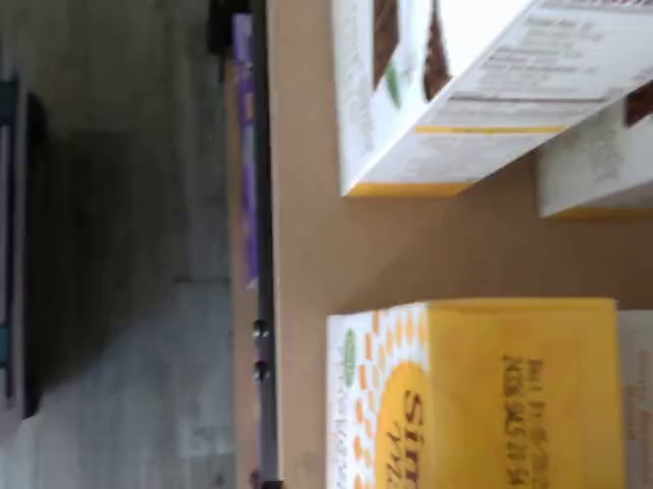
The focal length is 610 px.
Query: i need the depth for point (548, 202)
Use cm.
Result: 28 cm.
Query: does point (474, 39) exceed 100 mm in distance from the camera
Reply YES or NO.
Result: YES.
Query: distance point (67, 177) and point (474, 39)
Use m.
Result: 0.93 m.
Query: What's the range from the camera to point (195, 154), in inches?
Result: 39 in.
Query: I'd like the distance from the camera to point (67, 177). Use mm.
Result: 947 mm.
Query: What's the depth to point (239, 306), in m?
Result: 0.91 m.
